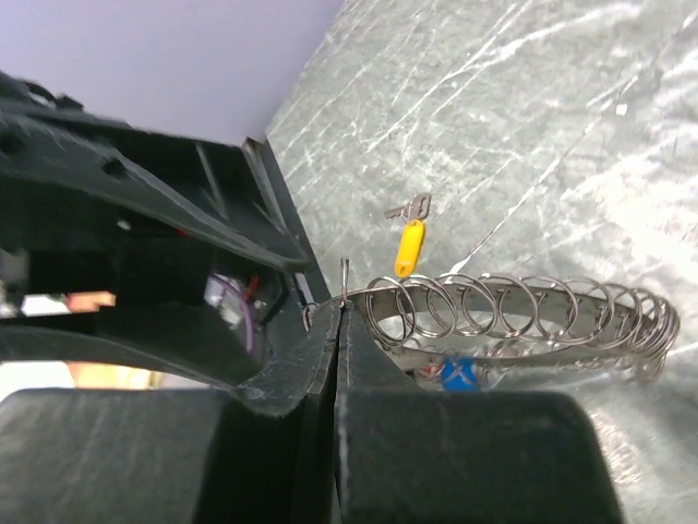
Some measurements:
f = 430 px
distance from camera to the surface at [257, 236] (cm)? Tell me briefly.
The depth of the surface at [257, 236] is 16.9 centimeters.
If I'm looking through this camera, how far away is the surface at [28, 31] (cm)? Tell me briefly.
The surface at [28, 31] lies at roughly 56.2 centimeters from the camera.
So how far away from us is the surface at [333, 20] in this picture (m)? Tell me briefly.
Relative to the camera, the surface at [333, 20] sits at a depth of 0.645 meters.
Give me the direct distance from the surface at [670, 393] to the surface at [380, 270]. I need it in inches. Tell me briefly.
The surface at [380, 270] lies at a distance from the surface at [670, 393] of about 8.8 inches.
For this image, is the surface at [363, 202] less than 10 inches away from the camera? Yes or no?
No.
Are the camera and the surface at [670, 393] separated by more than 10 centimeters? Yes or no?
Yes.
